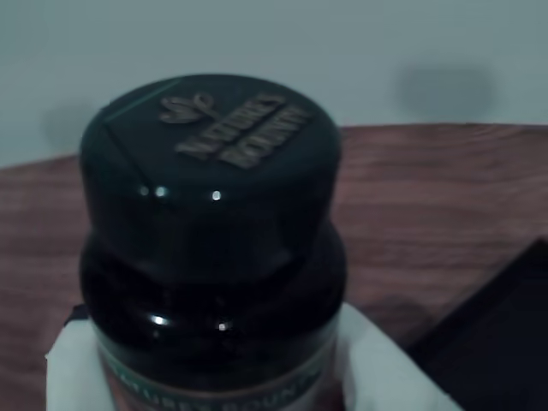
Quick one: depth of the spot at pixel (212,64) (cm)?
33.5cm

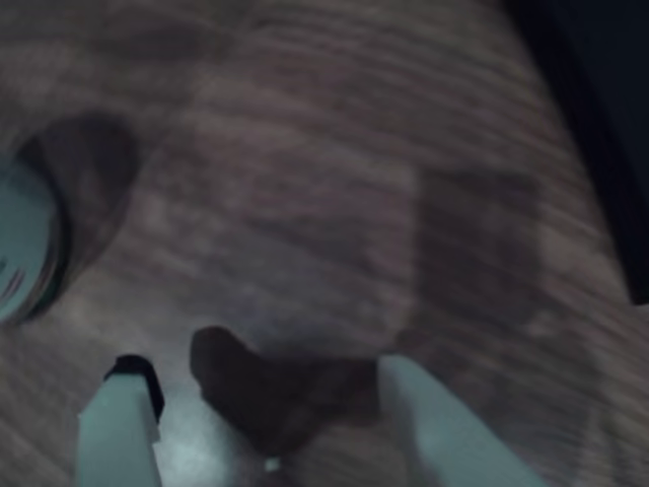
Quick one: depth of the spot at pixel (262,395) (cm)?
15.2cm

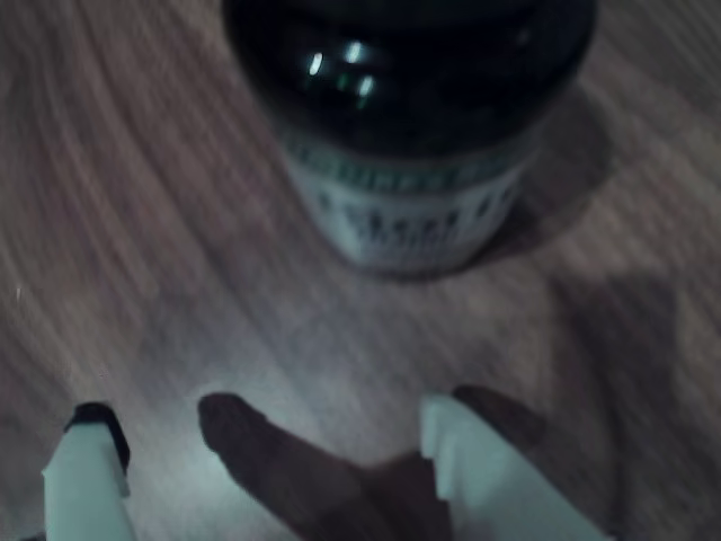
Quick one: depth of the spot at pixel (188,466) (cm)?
17.9cm

